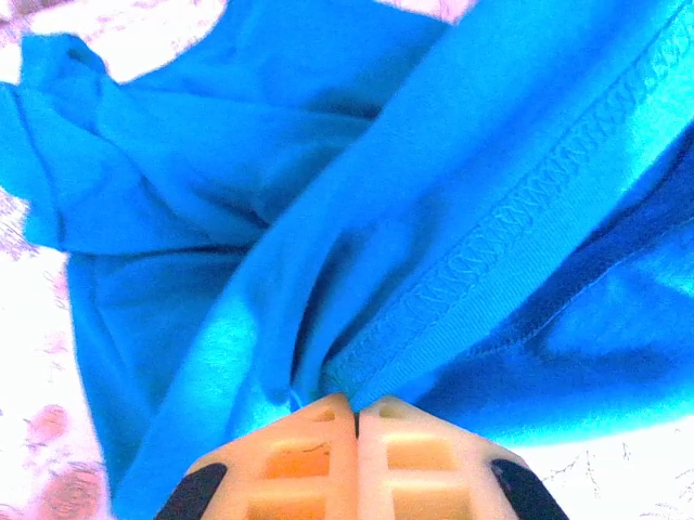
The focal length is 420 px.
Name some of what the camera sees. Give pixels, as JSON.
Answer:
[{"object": "teal-blue t-shirt", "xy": [326, 217]}]

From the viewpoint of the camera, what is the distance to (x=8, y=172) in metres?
0.21

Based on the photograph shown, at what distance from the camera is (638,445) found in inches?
7.97

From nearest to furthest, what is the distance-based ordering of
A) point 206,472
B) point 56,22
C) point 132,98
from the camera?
point 206,472 → point 132,98 → point 56,22

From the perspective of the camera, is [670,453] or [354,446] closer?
[354,446]

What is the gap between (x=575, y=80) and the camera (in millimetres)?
71

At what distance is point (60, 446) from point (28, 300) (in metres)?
0.09

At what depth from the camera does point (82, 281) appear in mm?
226

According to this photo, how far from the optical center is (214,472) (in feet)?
0.20

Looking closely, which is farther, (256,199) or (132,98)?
(132,98)

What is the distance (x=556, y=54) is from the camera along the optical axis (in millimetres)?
73

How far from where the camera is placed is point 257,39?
11.86 inches

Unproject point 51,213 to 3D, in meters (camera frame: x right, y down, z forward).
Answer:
(-0.151, -0.024, 0.211)

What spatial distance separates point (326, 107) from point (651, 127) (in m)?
0.22

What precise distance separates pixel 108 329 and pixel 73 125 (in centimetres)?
10.6

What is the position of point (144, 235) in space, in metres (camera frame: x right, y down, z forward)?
(-0.111, -0.014, 0.227)

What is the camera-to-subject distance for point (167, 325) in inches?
8.10

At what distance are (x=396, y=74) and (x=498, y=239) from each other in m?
0.24
